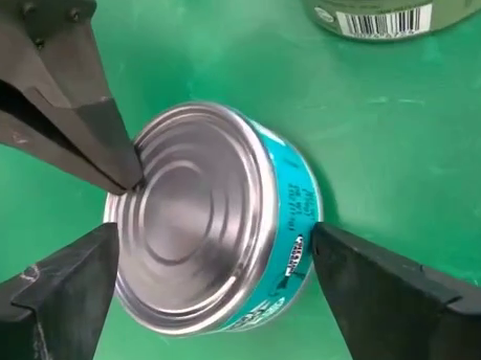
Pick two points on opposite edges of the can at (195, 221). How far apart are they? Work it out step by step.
Actual size ≈ 7.0 cm
Opposite edges: (133, 191), (307, 275)
Apparent size = √((307 − 133)² + (275 − 191)²) = 193 px
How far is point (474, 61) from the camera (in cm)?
11.2
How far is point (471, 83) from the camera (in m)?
0.11
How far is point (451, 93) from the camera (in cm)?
11.4
